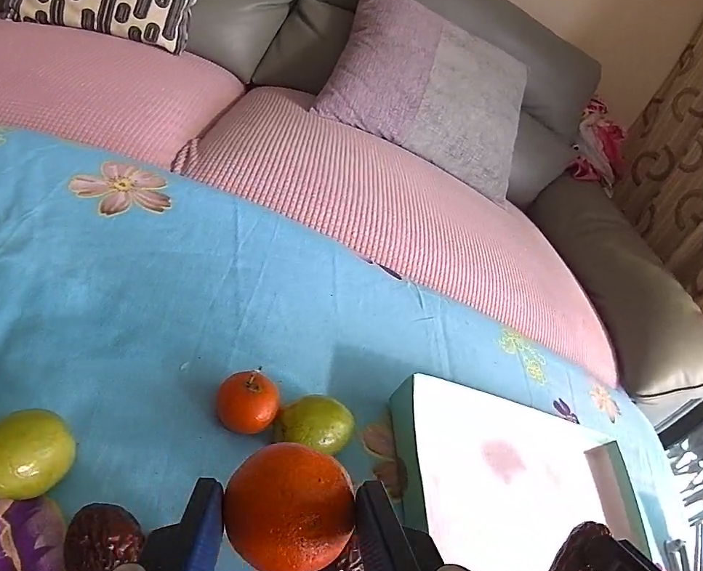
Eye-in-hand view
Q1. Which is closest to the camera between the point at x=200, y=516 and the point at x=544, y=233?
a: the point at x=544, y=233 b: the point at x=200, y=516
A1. b

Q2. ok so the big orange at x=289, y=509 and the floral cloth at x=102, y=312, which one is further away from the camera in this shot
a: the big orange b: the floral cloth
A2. b

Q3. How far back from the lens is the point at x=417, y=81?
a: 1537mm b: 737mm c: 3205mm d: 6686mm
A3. b

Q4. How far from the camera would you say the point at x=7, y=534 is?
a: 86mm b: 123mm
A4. b

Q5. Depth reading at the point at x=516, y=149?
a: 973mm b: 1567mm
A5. a

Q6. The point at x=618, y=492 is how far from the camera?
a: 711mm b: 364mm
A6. b

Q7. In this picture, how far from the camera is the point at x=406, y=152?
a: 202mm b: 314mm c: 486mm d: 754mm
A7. d

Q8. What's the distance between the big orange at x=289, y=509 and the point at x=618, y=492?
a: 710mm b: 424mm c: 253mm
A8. b

